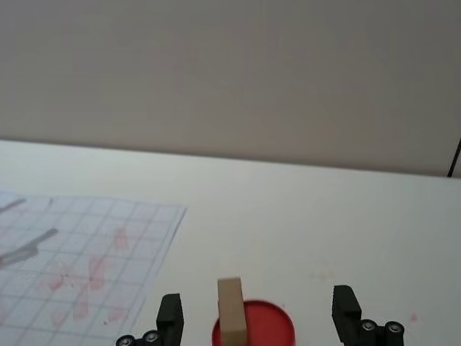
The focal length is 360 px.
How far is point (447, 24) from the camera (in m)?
0.355
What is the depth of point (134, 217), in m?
0.398
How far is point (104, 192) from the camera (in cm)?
43.0
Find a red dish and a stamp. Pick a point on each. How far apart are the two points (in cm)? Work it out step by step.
Red dish: pixel (272, 340), depth ≈ 27.6 cm
Stamp: pixel (231, 314), depth ≈ 26.0 cm
Offset across the image ≈ 3.9 cm
Depth offset = 27.6 − 26.0 = 1.6 cm
Distance = √(offset across the image² + depth offset²) = √(3.9² + 1.6²) = 4.2 cm
